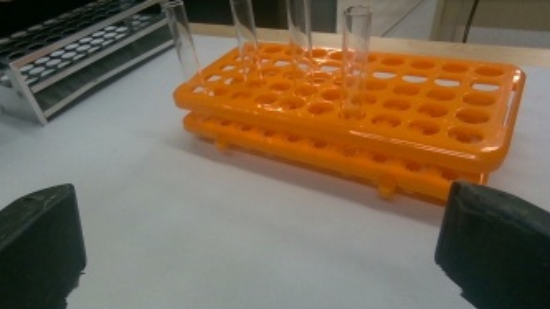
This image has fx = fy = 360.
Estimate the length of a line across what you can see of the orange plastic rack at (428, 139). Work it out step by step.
Physical size ≈ 23.4 cm
Opposite edges: (178, 104), (511, 136)
Size in pixels = √((511 - 178)² + (136 - 104)²) = 335 px
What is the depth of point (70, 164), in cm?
33.8
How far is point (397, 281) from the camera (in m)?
0.199
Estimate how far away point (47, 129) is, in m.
0.399
